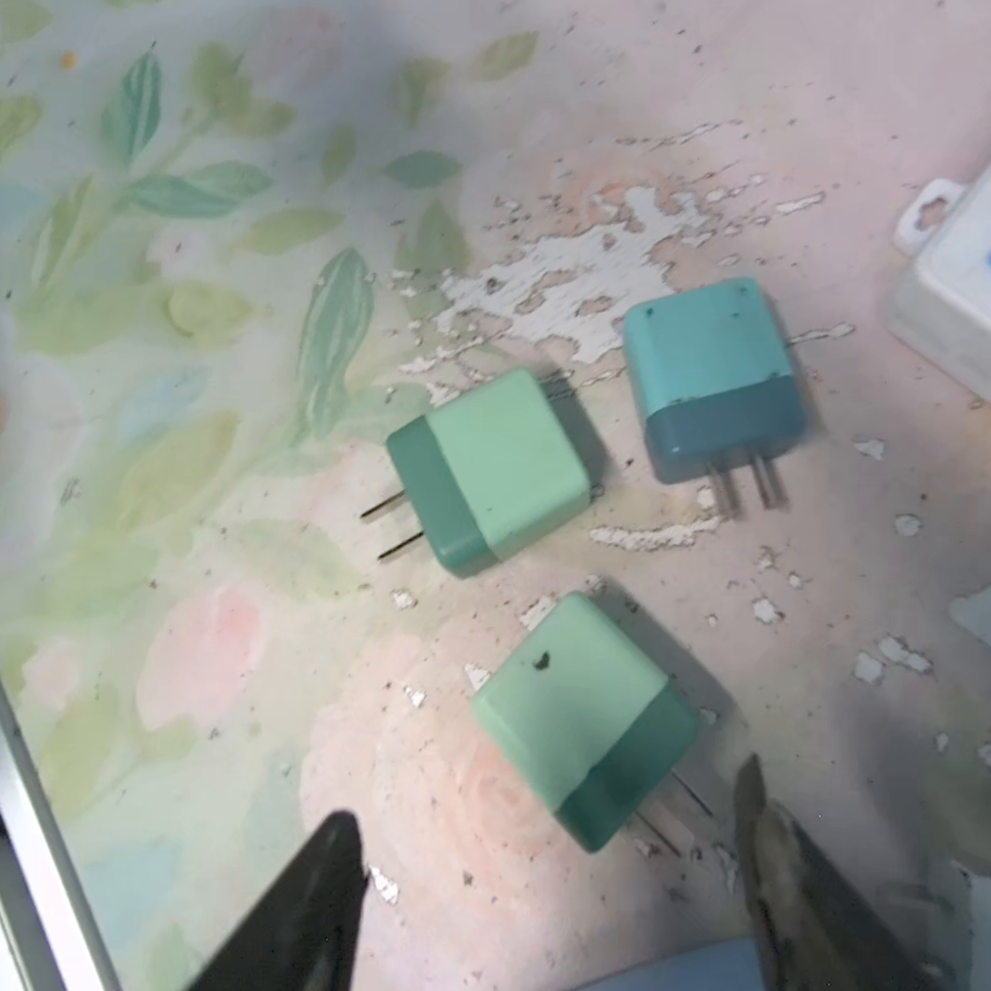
With a gradient filter shading the lower part of the frame, which of the mint-green cube-shaped plastic plug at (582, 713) or the teal cube adapter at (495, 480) receives heavier shading? The mint-green cube-shaped plastic plug.
A horizontal line sweeps up the photo from the bottom edge. Which of the mint-green cube-shaped plastic plug or the teal cube adapter does it touch first? The mint-green cube-shaped plastic plug.
